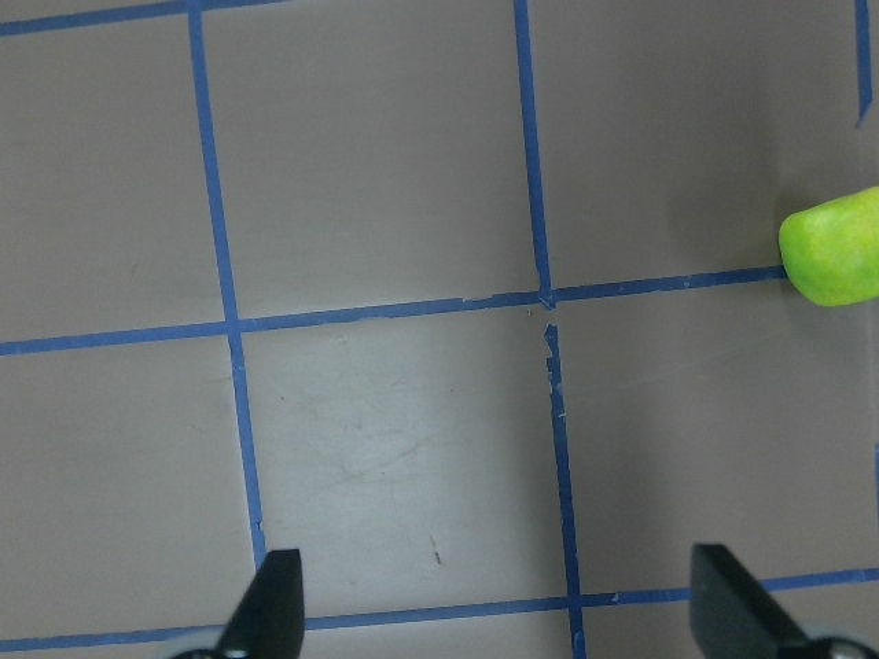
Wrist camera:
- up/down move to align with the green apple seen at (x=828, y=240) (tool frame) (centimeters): up: 9
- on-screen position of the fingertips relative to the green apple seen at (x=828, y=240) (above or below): below
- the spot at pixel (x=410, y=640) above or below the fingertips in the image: below
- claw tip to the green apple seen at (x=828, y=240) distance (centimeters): 37
